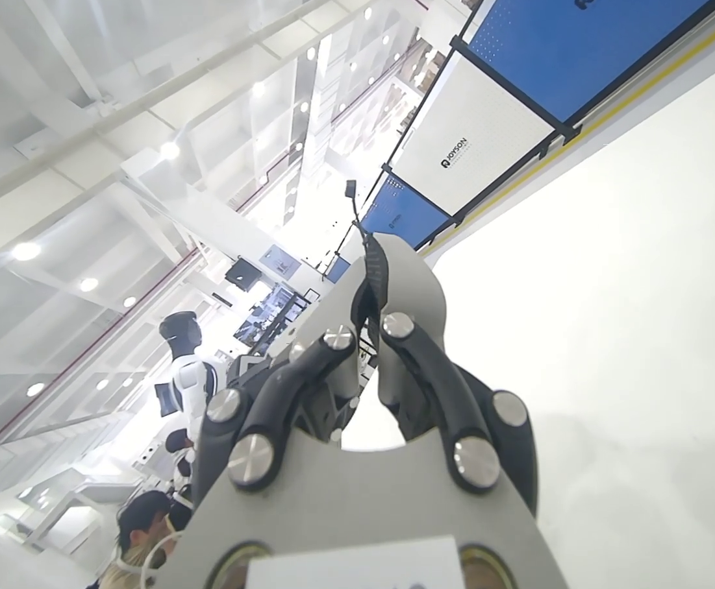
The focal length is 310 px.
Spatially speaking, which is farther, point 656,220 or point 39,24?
point 39,24

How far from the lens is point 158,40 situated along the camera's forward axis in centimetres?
415.2

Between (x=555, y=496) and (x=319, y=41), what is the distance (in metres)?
7.365

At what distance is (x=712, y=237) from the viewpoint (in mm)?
180

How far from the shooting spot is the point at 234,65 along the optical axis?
471.0 cm

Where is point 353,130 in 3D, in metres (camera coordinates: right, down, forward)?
(-0.036, -4.228, 6.998)

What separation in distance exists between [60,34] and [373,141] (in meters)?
5.614

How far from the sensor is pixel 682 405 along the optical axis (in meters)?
0.154

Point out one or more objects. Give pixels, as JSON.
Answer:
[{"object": "zip tie", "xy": [350, 191]}]

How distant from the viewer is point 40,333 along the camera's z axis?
17.728 feet

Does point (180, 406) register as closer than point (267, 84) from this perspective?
Yes

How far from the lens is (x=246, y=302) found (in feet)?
18.086

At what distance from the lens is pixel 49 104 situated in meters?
3.663

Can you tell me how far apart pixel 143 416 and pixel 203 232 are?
4.839 m

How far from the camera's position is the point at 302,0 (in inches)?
204.72

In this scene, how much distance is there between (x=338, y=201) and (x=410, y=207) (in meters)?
4.417

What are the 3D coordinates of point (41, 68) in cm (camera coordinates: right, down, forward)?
(-394.0, -283.0, 349.5)

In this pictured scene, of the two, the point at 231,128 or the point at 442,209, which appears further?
the point at 231,128
